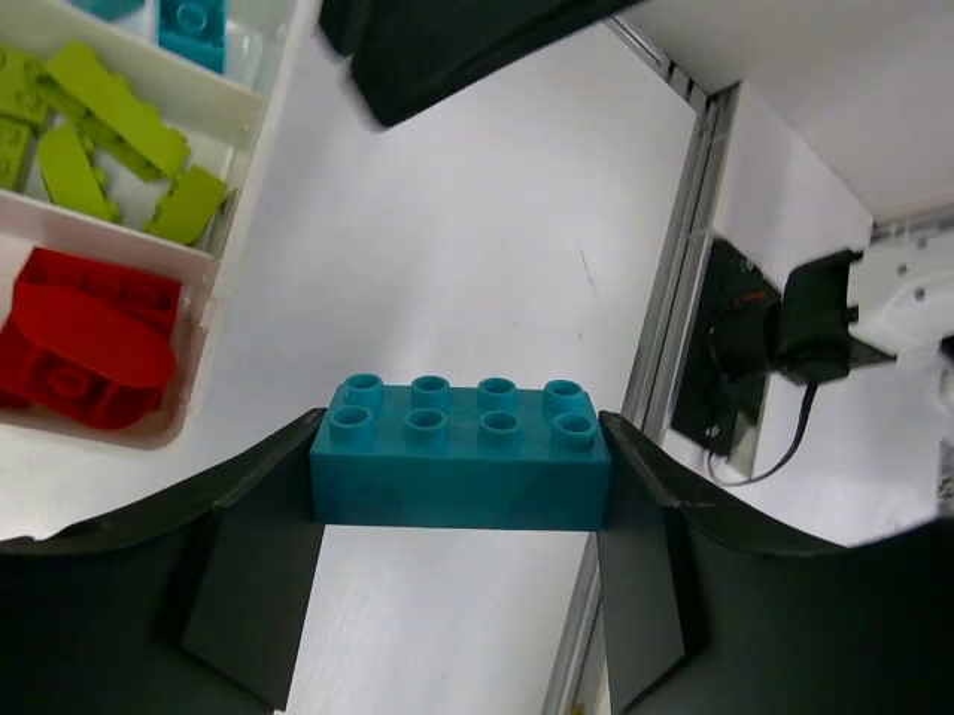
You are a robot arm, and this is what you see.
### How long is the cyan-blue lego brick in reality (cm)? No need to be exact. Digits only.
6

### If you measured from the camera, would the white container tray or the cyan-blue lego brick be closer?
cyan-blue lego brick

